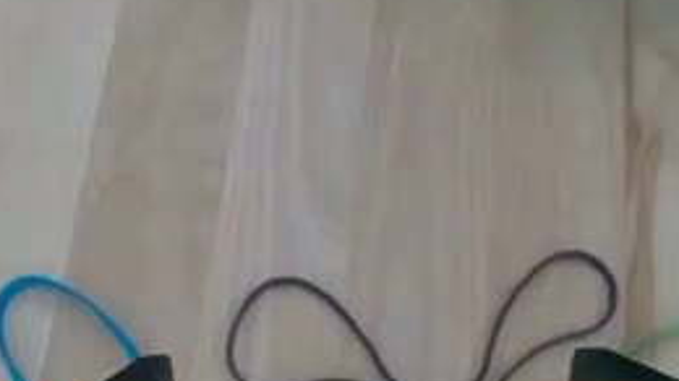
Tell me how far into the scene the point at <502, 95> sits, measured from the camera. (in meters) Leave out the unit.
0.309
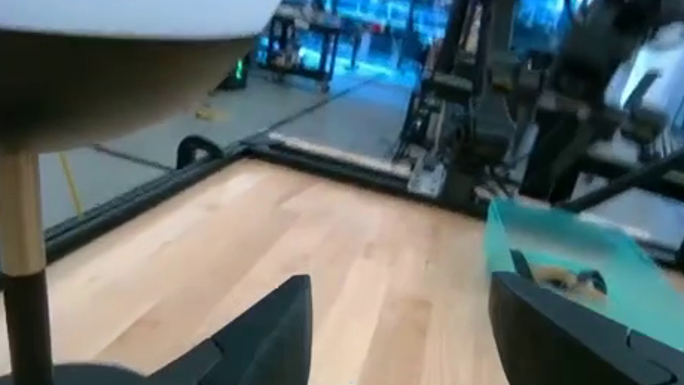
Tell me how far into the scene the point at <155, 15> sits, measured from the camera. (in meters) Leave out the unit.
0.114
